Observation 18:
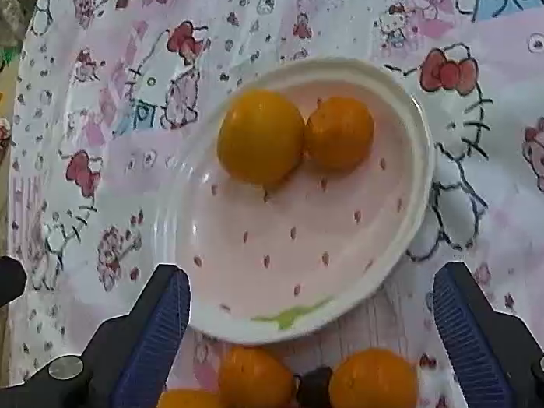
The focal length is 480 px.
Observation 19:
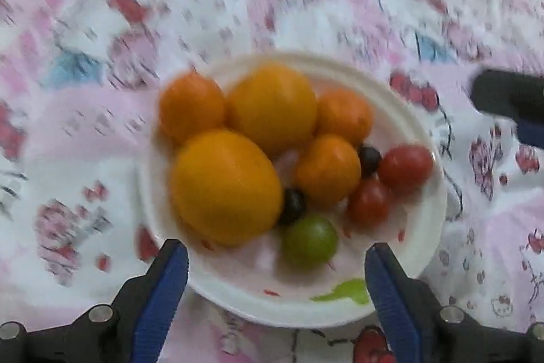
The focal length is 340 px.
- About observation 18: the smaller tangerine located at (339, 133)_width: 4 cm
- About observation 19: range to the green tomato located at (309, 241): 19 cm
